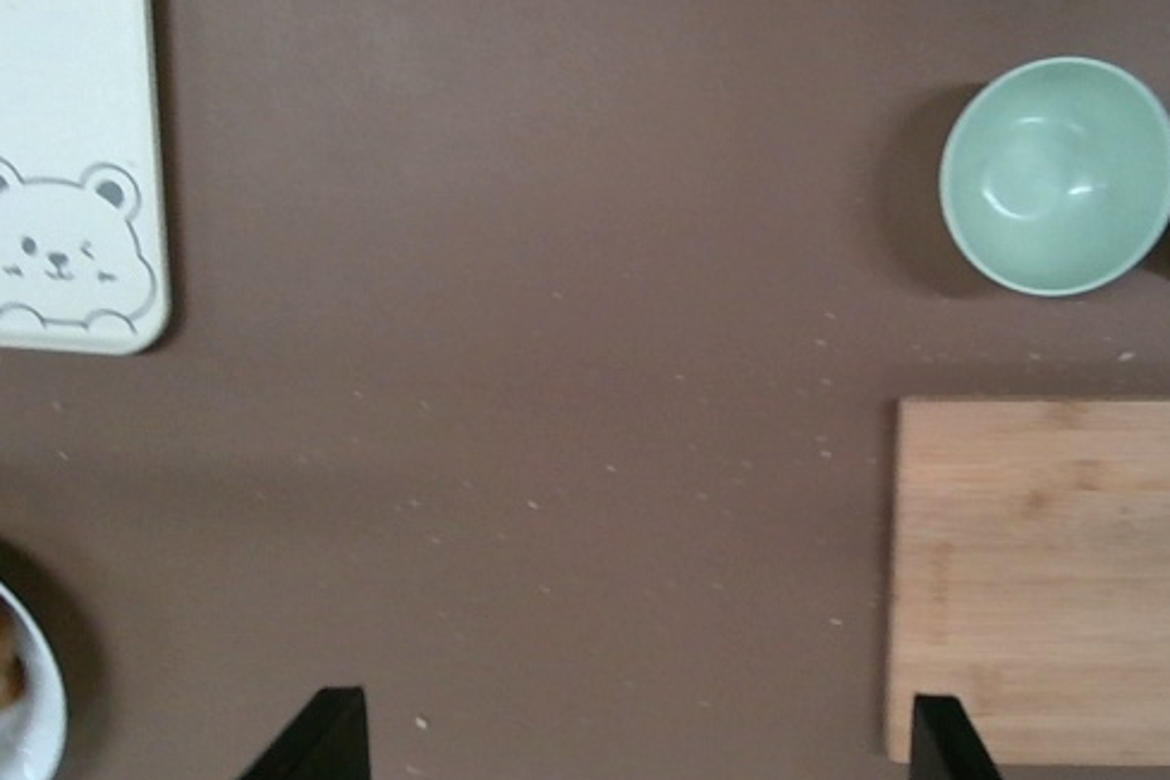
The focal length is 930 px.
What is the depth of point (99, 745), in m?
0.627
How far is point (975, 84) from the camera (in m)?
0.512
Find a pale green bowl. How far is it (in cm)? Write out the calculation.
Position in the image: (1063, 161)
Edge pixels: (1059, 58), (1059, 295)
Apparent span = 295 - 58 = 237 px
True span ≈ 12.0 cm
Distance = focal length · true span / apparent span = 930 · 12.0 / 237 = 47.1 cm
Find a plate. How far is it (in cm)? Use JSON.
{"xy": [3, 771], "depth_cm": 60.2}
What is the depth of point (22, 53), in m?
0.526
